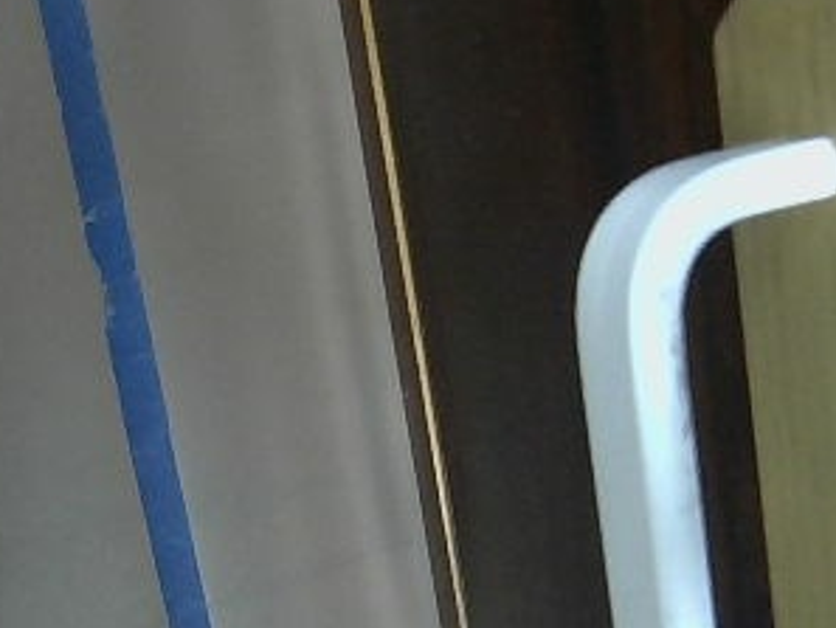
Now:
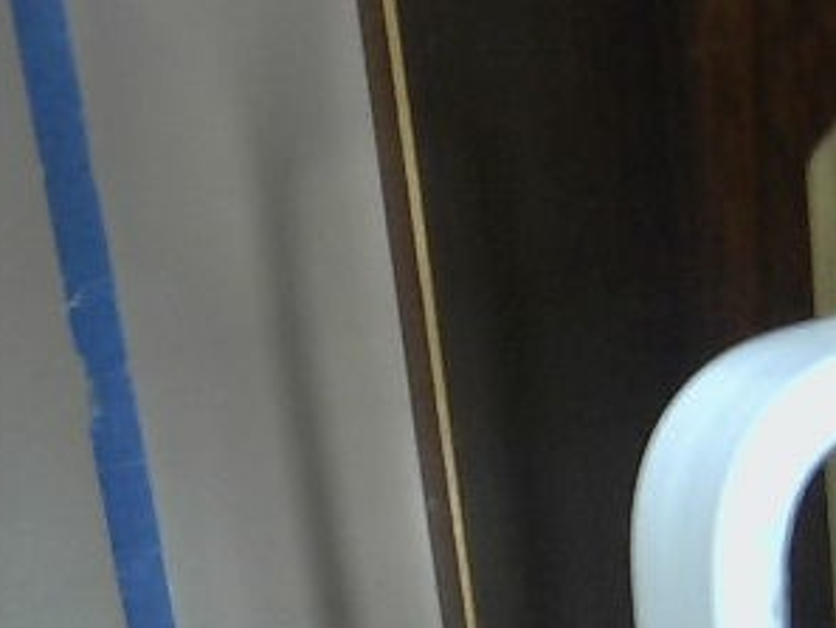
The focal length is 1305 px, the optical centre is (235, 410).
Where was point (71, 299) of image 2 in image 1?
[87, 215]
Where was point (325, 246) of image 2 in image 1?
[307, 168]
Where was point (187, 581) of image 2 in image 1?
[192, 460]
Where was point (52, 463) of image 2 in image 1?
[73, 357]
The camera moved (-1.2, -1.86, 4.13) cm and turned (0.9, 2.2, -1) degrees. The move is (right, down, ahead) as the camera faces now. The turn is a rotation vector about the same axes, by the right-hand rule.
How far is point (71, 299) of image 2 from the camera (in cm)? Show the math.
Same point in image 1: (87, 215)
Lens distortion: small
Corrected for the turn = (87, 215) rotated by (-0.9, -2.2, 1) degrees = (40, 232)
Shift in y = 232 - 299 = -67 px
Pixels from centre = 232 - 410 = -178 px
Depth = (focal length * move down - pixels from centre * move ahead) / shift = (1305 * (-1.86) - (-178) * 4.13) / (-67) = (-2427.3 - (-735.14)) / (-67) = -1692.16 / (-67) = 25.3 cm
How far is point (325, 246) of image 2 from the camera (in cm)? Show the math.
Same point in image 1: (307, 168)
Lens distortion: small
Corrected for the turn = (307, 168) rotated by (-0.9, -2.2, 1) degrees = (261, 190)
Shift in x = 261 - 325 = -64 px
Pixels from centre = 261 - 235 = 26 px
Depth = (focal length * move right - pixels from centre * move ahead) / shift = (1305 * (-1.2) - 26 * 4.13) / (-64) = (-1566 - 107.38) / (-64) = -1673.38 / (-64) = 26.1 cm
